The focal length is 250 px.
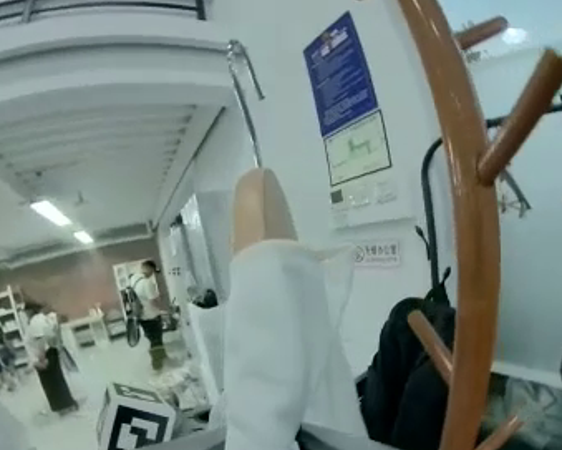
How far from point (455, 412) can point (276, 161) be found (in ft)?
4.68

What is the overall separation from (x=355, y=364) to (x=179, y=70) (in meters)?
1.94

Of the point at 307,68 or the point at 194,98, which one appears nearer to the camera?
the point at 307,68

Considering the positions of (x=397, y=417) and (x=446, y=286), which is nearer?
(x=397, y=417)

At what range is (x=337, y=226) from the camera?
3.605 ft

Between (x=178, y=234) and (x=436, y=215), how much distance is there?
5.781ft

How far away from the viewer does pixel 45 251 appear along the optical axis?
4.73m

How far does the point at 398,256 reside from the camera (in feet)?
2.90

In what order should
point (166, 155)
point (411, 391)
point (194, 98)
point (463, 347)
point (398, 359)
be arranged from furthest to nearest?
point (166, 155)
point (194, 98)
point (398, 359)
point (411, 391)
point (463, 347)

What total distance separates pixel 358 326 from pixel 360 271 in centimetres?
26.5

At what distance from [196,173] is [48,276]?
5.19 m

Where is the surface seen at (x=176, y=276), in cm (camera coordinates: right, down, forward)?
(-95.2, 43.5, 214.3)

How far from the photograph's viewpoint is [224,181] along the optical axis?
2.13 meters

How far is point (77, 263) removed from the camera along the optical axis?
5.04m

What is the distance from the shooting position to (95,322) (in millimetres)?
4815

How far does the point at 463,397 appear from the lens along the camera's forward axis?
5.72 inches

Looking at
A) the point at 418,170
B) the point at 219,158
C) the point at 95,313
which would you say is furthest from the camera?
the point at 95,313

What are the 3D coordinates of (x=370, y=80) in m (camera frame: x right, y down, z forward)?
(0.321, -0.542, 0.894)

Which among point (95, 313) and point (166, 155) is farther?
point (95, 313)

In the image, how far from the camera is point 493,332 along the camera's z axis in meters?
0.14

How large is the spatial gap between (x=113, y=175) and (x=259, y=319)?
378.3cm

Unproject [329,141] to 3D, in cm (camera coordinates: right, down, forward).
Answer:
(20.3, -35.9, 109.6)

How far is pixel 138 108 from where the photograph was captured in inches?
79.86
